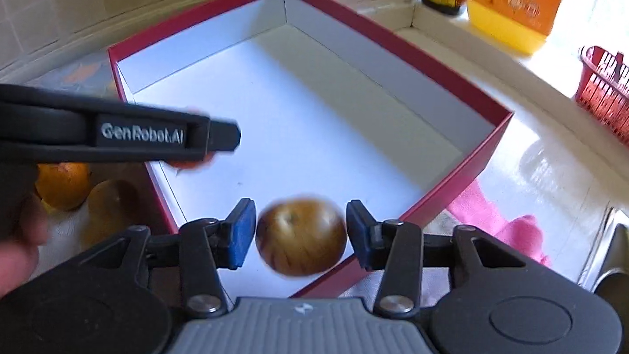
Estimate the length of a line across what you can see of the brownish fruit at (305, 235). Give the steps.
Physical size ≈ 3.6 cm
Edge pixels: (256, 245), (345, 227)
Size in the image = √((345 - 256)² + (245 - 227)²) = 91 px
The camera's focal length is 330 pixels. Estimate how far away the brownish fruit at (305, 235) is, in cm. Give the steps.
Depth = focal length × physical size / size in the image = 330 × 3.6 / 91 = 13.1 cm
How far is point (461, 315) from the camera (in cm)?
5.0
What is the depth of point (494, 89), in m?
0.413
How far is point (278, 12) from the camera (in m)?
0.393
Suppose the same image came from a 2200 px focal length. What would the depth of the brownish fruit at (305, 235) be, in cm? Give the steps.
Depth = focal length × physical size / size in the image = 2200 × 3.6 / 91 = 87.0 cm
